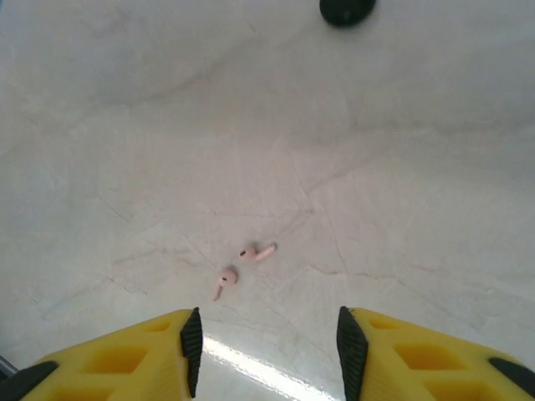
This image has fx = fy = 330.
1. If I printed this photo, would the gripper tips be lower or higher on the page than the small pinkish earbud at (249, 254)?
Lower
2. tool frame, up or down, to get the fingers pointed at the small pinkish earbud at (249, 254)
Down
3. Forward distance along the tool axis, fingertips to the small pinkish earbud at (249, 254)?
Approx. 17.0 cm
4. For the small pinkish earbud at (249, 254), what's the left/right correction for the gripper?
Left by 1.5 cm
